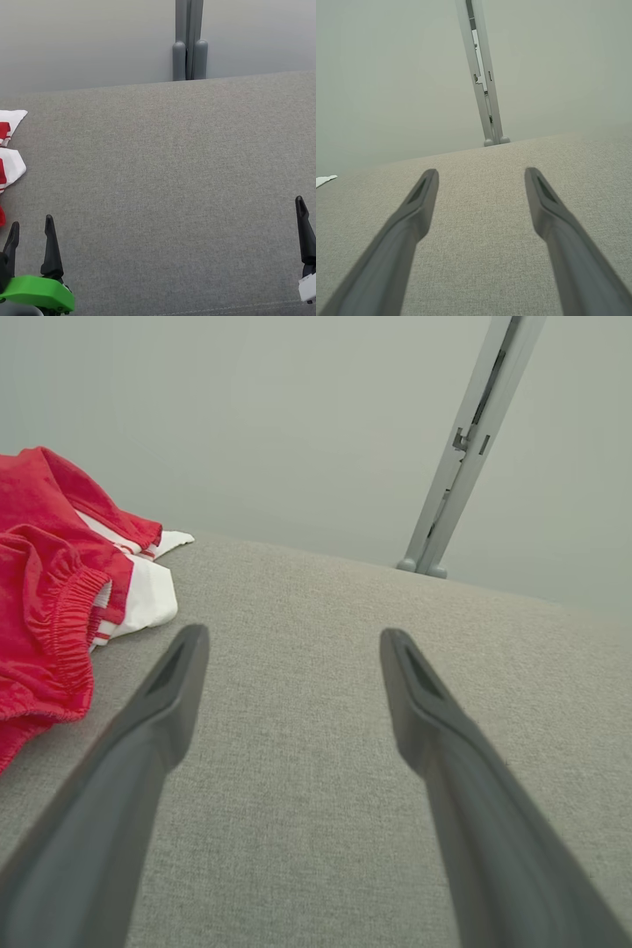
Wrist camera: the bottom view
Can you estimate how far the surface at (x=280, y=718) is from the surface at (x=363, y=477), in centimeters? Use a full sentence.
From the surface at (x=363, y=477) to the surface at (x=280, y=718) it is 64.6 cm.
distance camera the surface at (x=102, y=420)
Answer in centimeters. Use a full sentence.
Seen from the camera, the surface at (x=102, y=420) lies at a depth of 71.9 cm.
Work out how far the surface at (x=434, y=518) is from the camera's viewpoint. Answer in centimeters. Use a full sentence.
In camera coordinates, the surface at (x=434, y=518) has a depth of 85.9 cm.
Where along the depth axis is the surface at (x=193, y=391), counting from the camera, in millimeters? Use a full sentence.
The surface at (x=193, y=391) has a depth from the camera of 703 mm.
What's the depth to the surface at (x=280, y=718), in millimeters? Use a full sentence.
From the viewpoint of this photo, the surface at (x=280, y=718) is 266 mm away.
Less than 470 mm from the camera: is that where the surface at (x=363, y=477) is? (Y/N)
N
